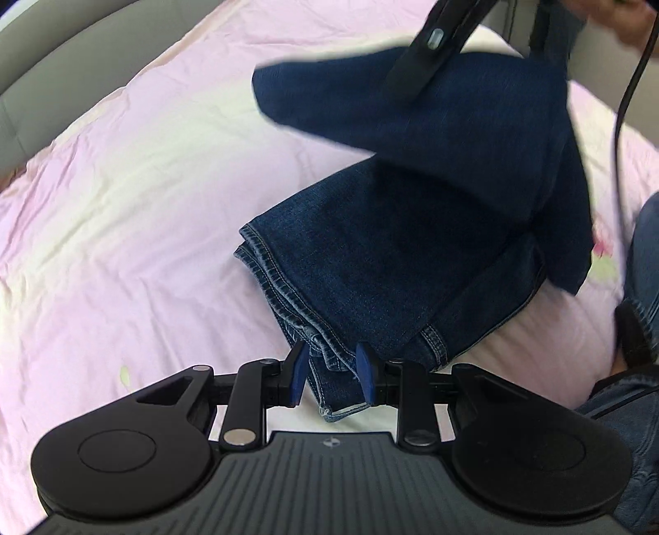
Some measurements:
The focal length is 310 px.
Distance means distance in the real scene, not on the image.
Going straight from the point at (183, 169) to the point at (220, 252) covers 158 millimeters.
In camera coordinates, the point at (178, 259) has a depth of 292 millimeters.
distance from the point at (330, 292) to the point at (210, 86) is roughly 492 millimeters
Between the point at (225, 347) and the point at (220, 252), the nearer to the camera turns out to be the point at (225, 347).
Between the point at (225, 347) and the point at (441, 513), the distance is 234 millimeters.
The range from the camera to the point at (210, 86) is 466 millimeters.
